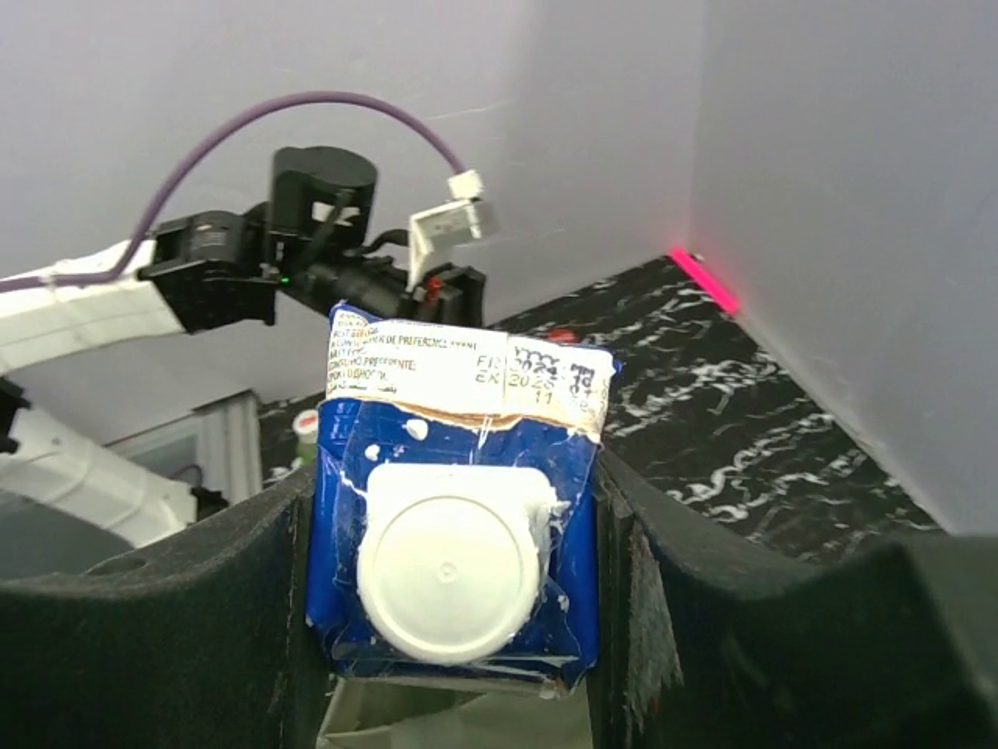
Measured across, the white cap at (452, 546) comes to 1.1 inches.
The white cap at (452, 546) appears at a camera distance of 3.8 inches.
